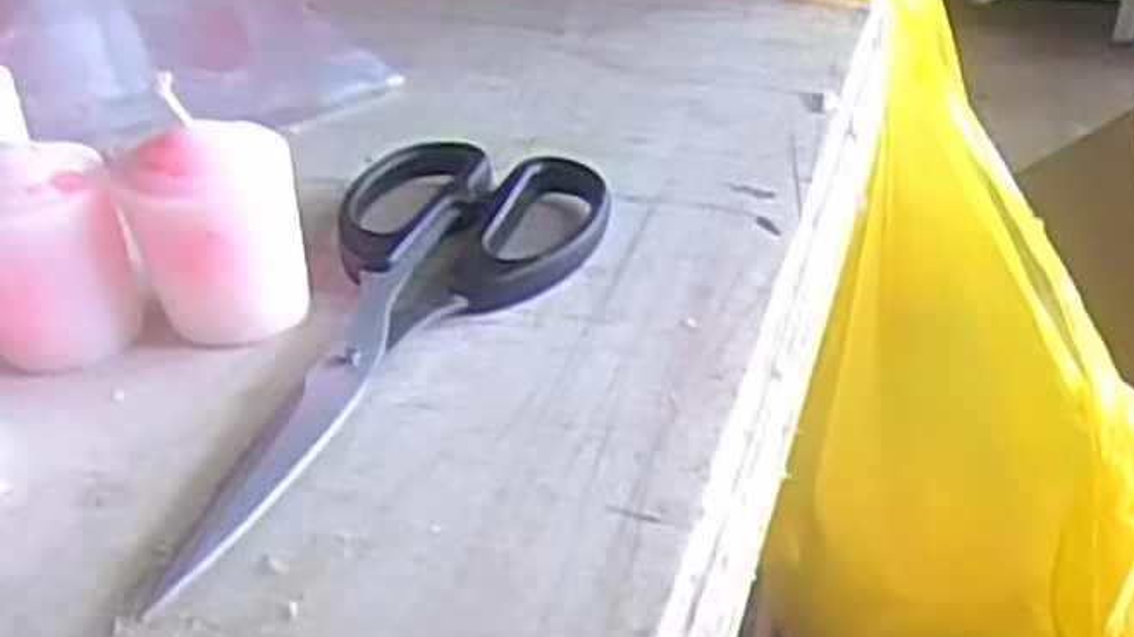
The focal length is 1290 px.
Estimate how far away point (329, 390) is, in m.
0.296
